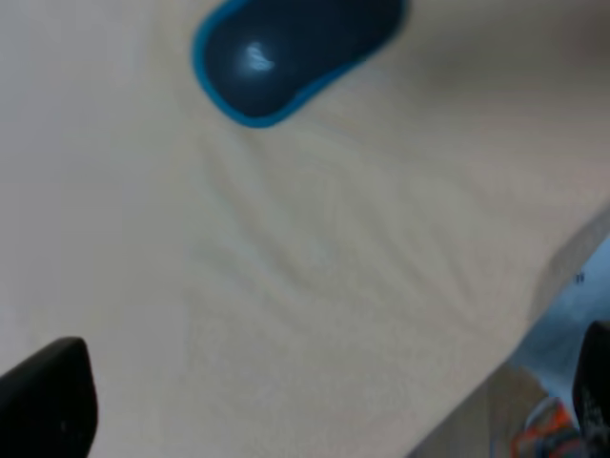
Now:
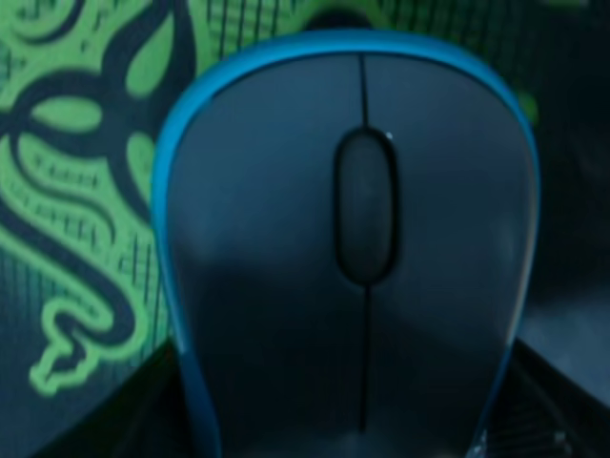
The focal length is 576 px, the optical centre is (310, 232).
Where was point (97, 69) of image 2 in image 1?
out of view
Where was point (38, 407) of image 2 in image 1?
out of view
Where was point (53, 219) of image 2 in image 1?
out of view
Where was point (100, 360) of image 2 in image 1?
out of view
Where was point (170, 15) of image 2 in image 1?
out of view
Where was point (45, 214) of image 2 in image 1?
out of view
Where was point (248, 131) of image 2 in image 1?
out of view
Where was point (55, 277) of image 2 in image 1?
out of view
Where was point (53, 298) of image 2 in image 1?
out of view
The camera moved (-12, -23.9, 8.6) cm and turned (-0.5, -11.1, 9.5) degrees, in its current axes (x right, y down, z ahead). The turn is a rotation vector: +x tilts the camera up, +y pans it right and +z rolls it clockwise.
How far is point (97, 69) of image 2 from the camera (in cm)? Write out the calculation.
In image 1: out of view, so can't triangulate
Depth ≈ 13.5 cm
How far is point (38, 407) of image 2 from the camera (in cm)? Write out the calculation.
In image 1: out of view, so can't triangulate
Depth ≈ 17.4 cm
